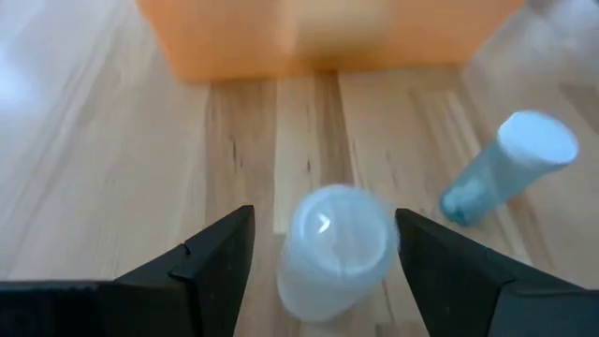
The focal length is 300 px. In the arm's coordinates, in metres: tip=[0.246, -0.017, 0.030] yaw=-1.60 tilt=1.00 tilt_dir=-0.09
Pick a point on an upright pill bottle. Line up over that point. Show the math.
Upright pill bottle: pixel (334, 252)
Where the gripper would land: (329, 224)
Gap right in the picture ≈ -0.002 m
Gap up in the picture ≈ -0.019 m
Picture right, in the arm's axes = (cos(yaw), sin(yaw)) = (cos(-1.60), sin(-1.60)) = (-0.029, -1.000)
Picture up, in the arm's axes = (-sin(yaw), cos(yaw)) = (1.000, -0.029)
Move = gap right * picture right + gap up * picture up = -0.002 * (-0.029, -1.000) + (-0.019) * (1.000, -0.029) = (-0.019, 0.003) m
Goal = tip + move = (0.246, -0.017) + (-0.019, 0.003) = (0.227, -0.014) m
Distance to move = sqrt((-0.019)^2 + 0.003^2) = 0.019 m
Already lined up (within 0.02 m)? 0.019 < 0.02, so yes
